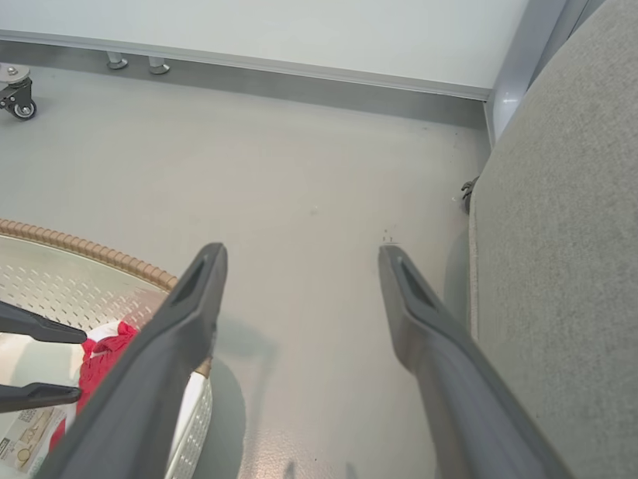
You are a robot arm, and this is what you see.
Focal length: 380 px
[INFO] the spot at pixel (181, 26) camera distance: 55 centimeters.
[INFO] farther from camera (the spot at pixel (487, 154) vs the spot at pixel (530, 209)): The spot at pixel (487, 154).
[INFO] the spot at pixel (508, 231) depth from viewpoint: 26 centimeters.
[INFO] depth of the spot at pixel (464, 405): 7 centimeters.
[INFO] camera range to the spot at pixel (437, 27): 50 centimeters.
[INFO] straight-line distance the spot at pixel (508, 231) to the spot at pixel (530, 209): 3 centimeters.
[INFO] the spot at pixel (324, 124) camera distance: 60 centimeters.
